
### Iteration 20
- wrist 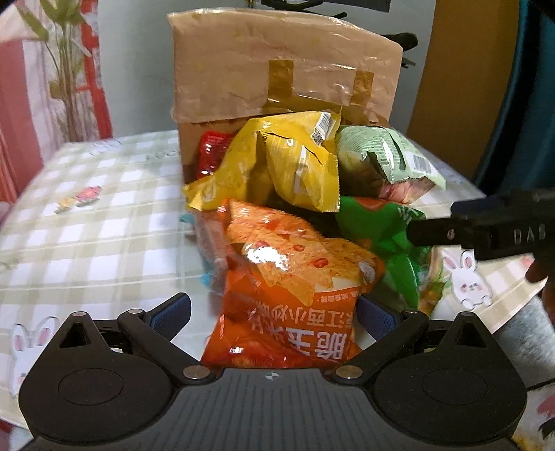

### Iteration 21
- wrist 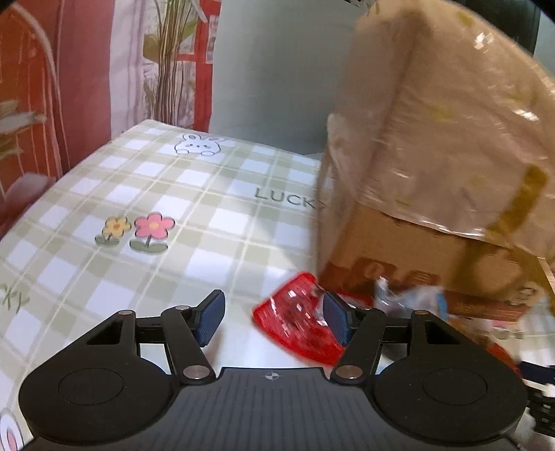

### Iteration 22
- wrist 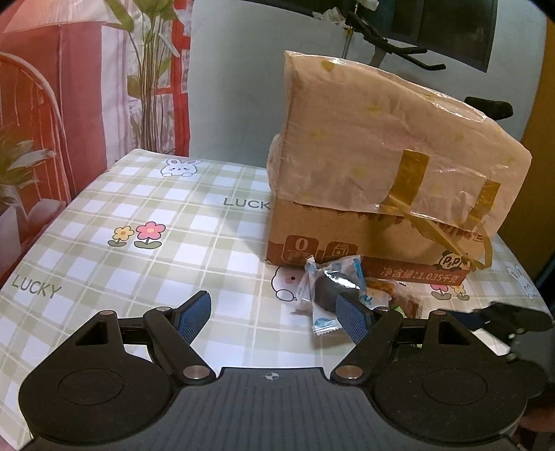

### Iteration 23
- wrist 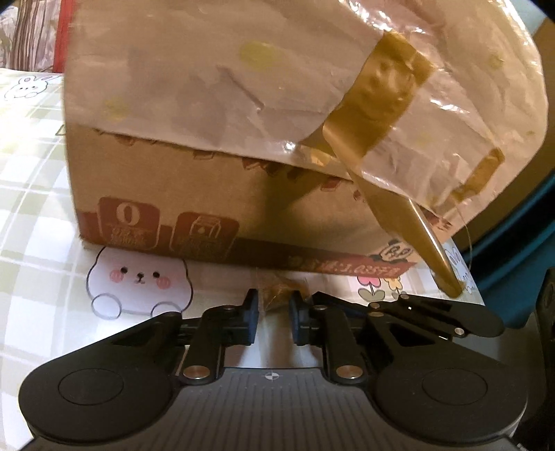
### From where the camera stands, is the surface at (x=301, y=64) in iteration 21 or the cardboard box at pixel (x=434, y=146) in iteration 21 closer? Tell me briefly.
The cardboard box at pixel (x=434, y=146) in iteration 21, it seems.

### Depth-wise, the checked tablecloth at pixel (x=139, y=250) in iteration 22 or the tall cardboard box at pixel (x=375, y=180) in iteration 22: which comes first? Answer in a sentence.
It looks like the tall cardboard box is nearer.

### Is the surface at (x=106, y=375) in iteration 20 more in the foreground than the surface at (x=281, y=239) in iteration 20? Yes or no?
Yes.

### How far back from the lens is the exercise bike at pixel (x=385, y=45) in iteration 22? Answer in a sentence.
It's 0.813 metres away.

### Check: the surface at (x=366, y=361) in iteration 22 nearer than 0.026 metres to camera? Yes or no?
No.

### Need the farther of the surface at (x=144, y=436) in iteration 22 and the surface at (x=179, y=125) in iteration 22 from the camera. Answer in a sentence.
The surface at (x=179, y=125) in iteration 22 is more distant.

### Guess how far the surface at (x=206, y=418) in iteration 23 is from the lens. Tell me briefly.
Around 0.045 metres.

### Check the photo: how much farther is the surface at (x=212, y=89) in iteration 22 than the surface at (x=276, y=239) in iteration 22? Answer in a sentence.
It's 0.734 metres farther away.

